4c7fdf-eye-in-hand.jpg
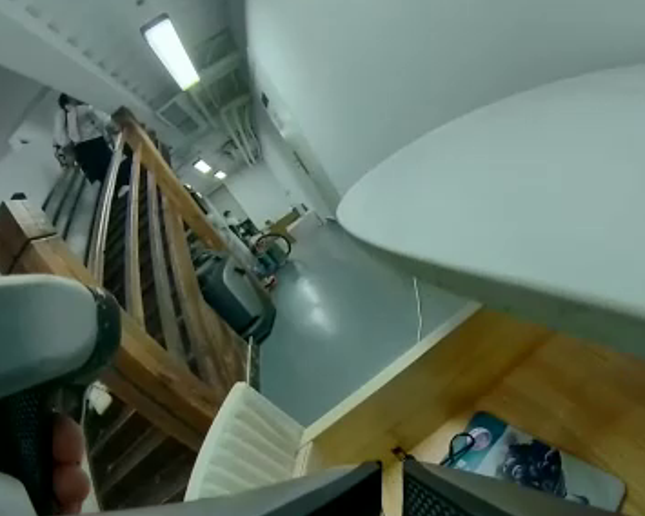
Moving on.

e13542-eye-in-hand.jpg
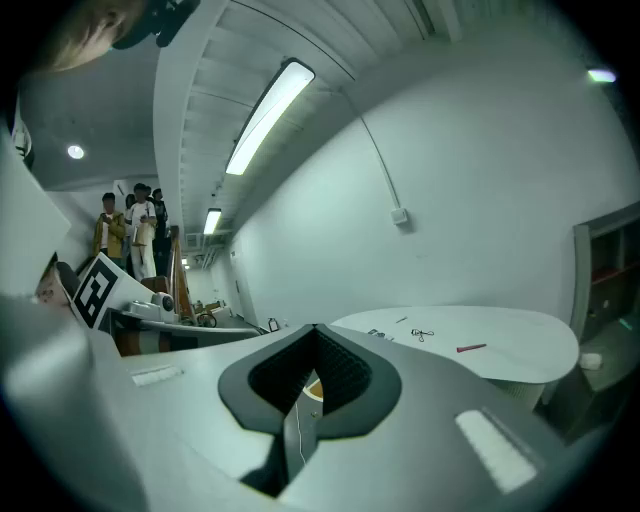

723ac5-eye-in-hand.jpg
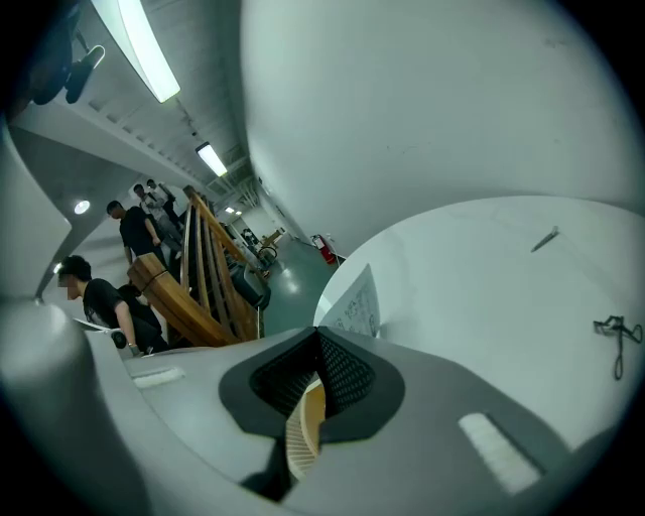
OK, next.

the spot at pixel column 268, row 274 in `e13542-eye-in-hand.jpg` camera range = 2.2 meters
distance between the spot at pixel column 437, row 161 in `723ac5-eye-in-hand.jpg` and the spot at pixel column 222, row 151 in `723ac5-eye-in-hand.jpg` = 3.2 meters
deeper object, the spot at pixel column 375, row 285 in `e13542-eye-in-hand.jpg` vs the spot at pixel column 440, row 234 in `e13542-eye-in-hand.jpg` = the spot at pixel column 375, row 285 in `e13542-eye-in-hand.jpg`
